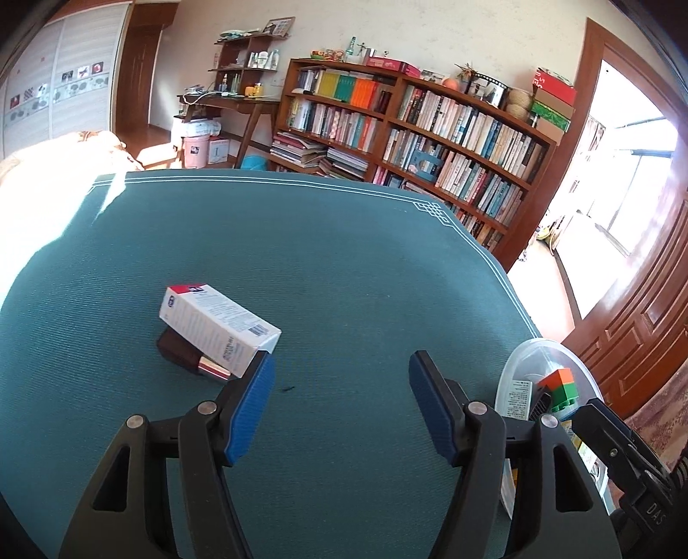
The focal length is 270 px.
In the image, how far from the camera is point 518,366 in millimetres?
188

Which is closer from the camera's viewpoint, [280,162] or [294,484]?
[294,484]

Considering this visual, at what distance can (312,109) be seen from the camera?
1405 mm

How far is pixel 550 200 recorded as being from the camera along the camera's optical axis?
3.233ft

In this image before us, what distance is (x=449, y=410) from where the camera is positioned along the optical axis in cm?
7.3

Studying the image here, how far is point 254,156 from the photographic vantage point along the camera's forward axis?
172.4 cm

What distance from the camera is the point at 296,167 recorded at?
1.53 metres

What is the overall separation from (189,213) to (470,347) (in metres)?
0.35

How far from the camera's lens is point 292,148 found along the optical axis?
150.5 centimetres

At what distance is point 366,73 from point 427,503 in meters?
1.68

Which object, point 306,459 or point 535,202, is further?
point 535,202

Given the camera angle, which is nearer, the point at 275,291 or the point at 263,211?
the point at 275,291

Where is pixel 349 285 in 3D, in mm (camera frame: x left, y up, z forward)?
(-10, 2, 257)

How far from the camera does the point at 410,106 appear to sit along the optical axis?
1088 millimetres

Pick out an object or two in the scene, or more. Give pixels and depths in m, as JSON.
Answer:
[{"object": "white box", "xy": [217, 328], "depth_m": 0.140}, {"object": "green table", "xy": [301, 258], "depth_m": 0.267}, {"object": "tall bookshelf", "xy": [409, 142], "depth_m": 1.187}]

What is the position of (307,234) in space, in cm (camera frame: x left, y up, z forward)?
(3.7, 6.1, 29.9)

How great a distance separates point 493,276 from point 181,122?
2831 mm

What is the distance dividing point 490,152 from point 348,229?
110.8 centimetres
